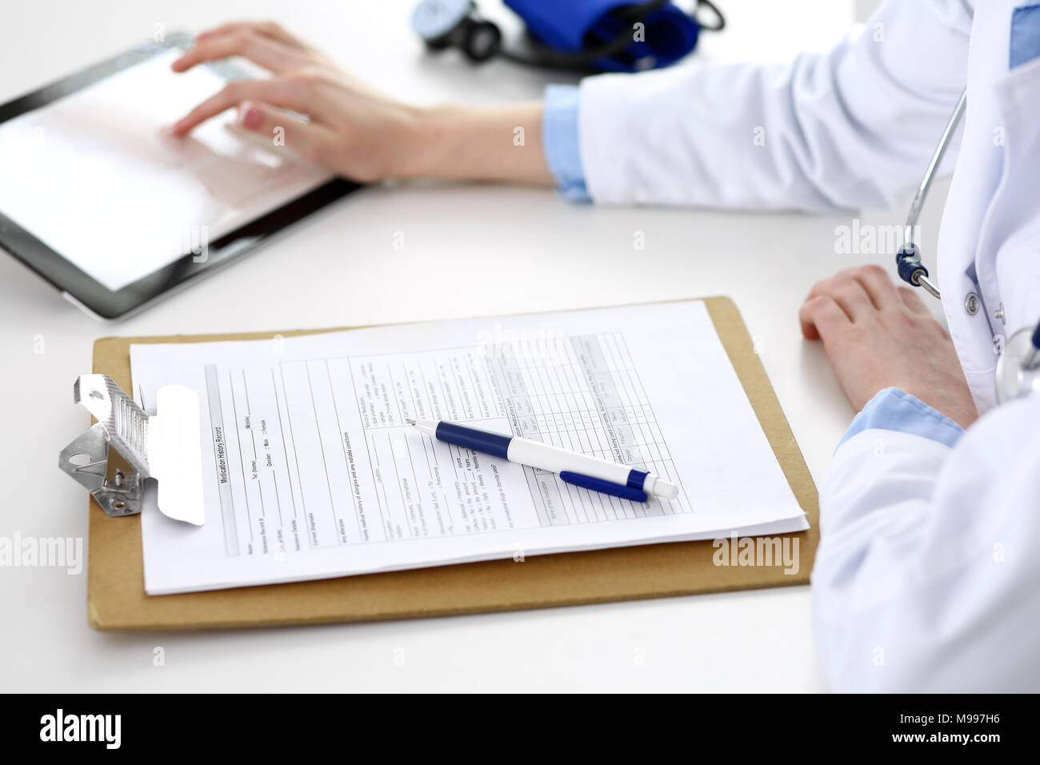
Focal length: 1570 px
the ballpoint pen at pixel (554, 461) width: 0.01 m
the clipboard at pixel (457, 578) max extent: 0.30 m
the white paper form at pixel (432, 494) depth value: 0.68 m
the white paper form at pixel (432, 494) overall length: 0.28 m
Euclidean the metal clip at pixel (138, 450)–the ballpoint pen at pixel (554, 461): 0.18 m
